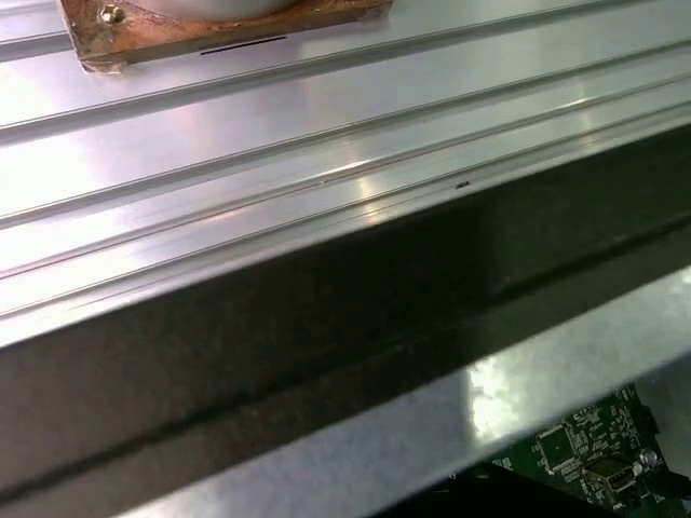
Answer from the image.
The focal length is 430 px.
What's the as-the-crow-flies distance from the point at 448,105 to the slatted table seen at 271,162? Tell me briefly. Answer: About 10.4 centimetres, straight-line.
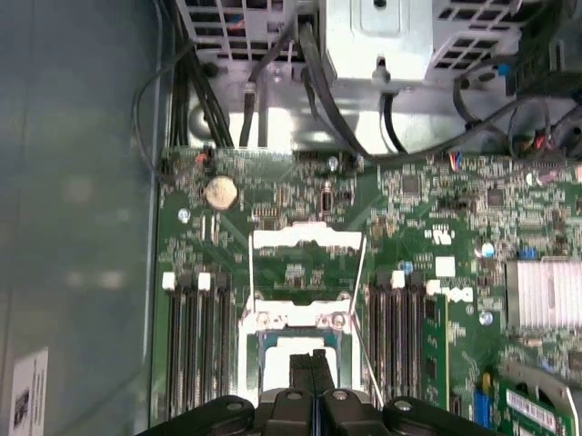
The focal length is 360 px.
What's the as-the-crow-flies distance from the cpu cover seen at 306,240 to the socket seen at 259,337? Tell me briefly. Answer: About 6.6 centimetres, straight-line.
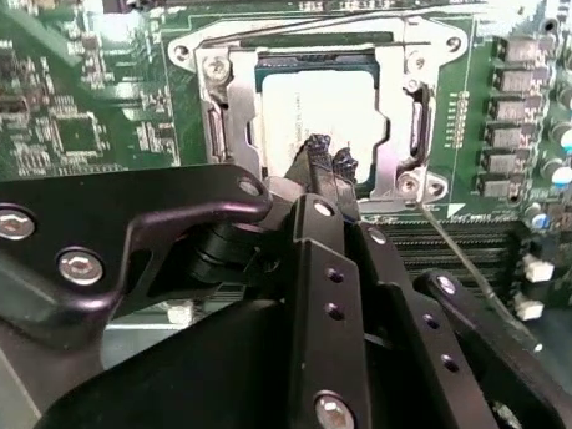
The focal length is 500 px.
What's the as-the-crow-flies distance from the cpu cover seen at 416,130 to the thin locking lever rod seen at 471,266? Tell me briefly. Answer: About 6.8 centimetres, straight-line.
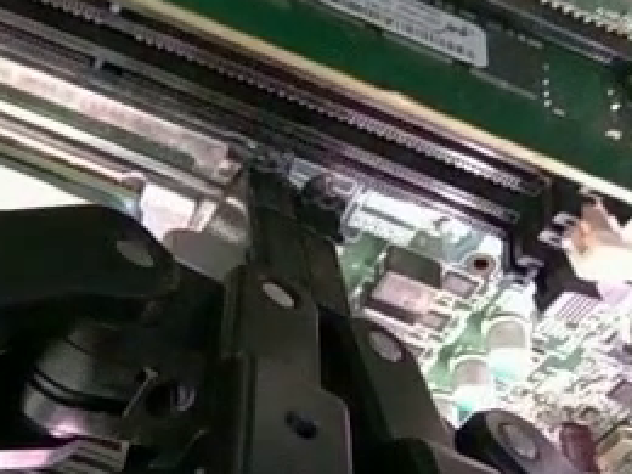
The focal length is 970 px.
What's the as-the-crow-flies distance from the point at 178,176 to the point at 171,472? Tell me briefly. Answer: About 8.2 centimetres, straight-line.
